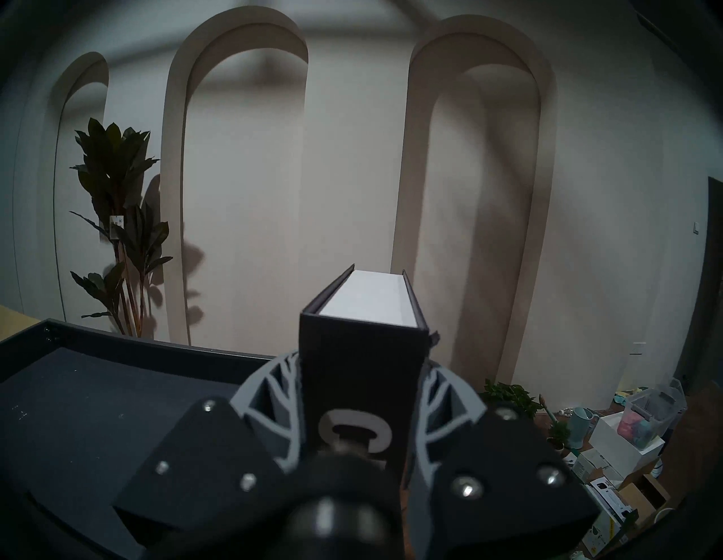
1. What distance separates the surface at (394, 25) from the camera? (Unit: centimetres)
roughly 115.2 cm
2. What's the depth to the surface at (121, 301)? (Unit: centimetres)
roughly 145.3 cm
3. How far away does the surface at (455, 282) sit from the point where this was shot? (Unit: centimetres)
roughly 161.8 cm
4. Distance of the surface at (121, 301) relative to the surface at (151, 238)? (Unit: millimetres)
roughly 451 mm
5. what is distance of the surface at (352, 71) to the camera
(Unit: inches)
roughly 47.9 in
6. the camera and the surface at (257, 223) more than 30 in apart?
yes
